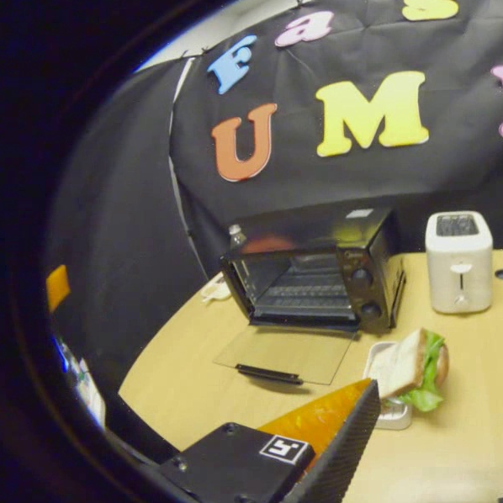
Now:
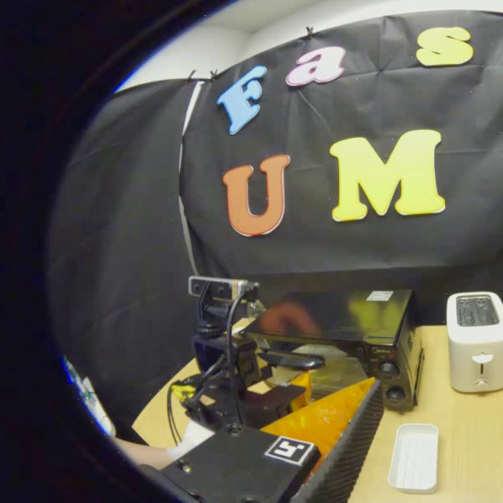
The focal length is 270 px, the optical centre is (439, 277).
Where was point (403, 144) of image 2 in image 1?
[387, 84]
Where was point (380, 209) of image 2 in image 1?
[364, 142]
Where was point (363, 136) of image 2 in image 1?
[349, 80]
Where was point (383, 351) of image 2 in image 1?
[356, 255]
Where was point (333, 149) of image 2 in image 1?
[319, 93]
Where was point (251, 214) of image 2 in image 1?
[239, 160]
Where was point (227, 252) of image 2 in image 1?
[215, 200]
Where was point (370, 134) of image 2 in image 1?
[355, 78]
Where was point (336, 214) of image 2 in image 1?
[321, 150]
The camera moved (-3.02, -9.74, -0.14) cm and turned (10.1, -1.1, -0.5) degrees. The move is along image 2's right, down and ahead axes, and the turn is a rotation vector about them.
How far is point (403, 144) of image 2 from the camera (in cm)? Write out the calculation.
Same point in image 1: (387, 84)
Lens distortion: too large to triangulate
Estimated depth ≈ 70.0 cm
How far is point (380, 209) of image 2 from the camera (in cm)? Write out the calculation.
Same point in image 1: (364, 142)
Lens distortion: too large to triangulate
Estimated depth ≈ 76.3 cm
